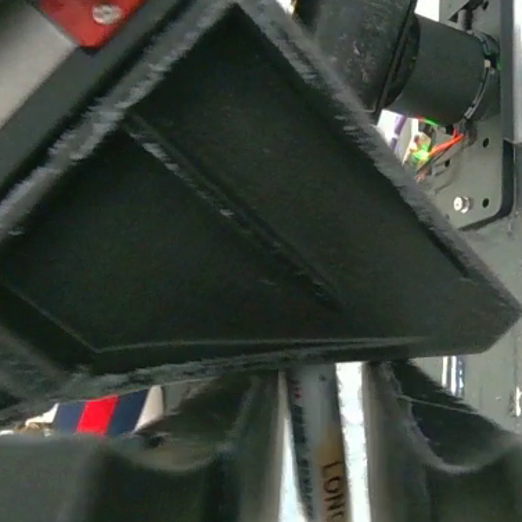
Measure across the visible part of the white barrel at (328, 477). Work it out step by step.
Physical span ≈ 1.1 cm
Opposite edges: (297, 481), (347, 476)
Apparent span = sqrt((347 - 297)^2 + (481 - 476)^2) = 50 px
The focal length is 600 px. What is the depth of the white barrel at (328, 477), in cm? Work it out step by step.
Depth = focal length * physical span / apparent span = 600 * 1.1 / 50 = 13.2 cm
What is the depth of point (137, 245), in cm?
9.2
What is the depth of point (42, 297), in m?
0.09
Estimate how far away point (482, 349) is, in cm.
11.5
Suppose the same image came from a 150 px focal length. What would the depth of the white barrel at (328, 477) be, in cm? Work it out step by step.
Depth = focal length * physical span / apparent span = 150 * 1.1 / 50 = 3.3 cm
